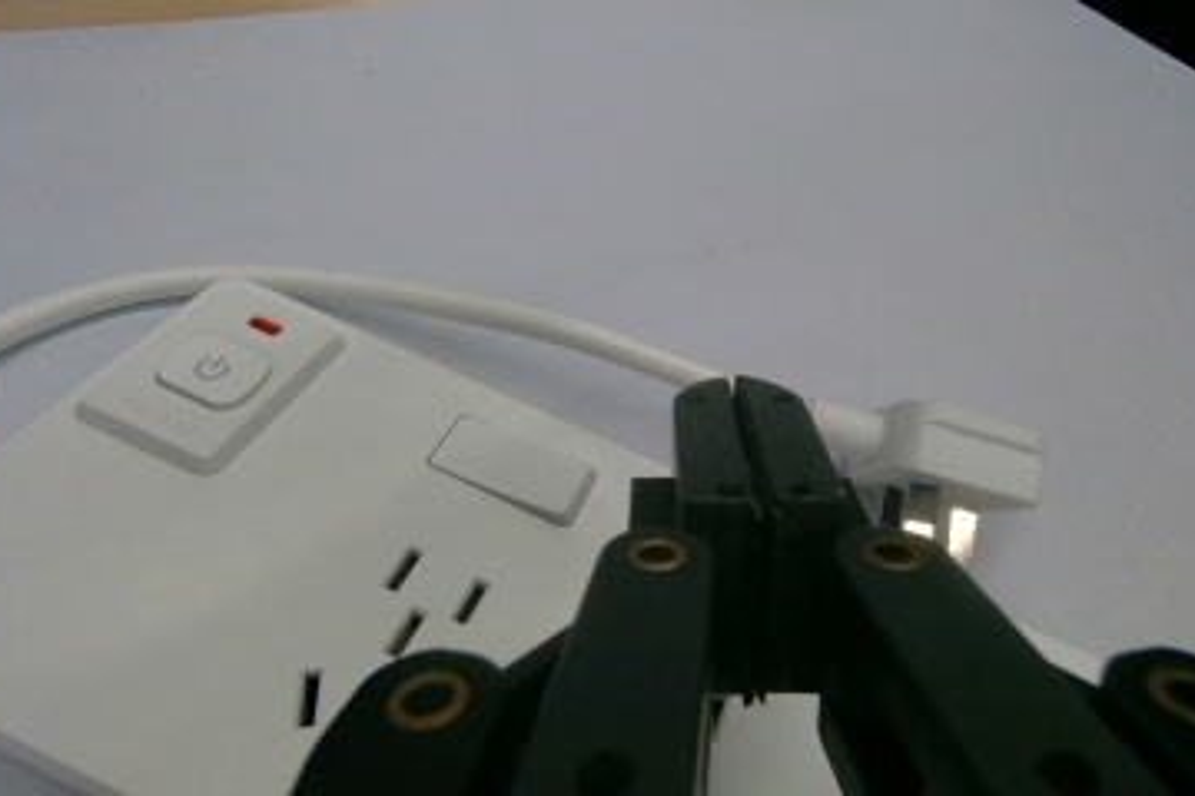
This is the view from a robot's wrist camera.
With the white power strip as the reference, is the switch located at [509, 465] to its left or right in the image?
a: left b: right

b

Keeping the switch where it is, which way must the power button be moved to reach it, right or left?
a: right b: left

a

If the robot picked up the white power strip, which way would it have to carry it in the image to reach the power button, down or up?
a: up b: down

a

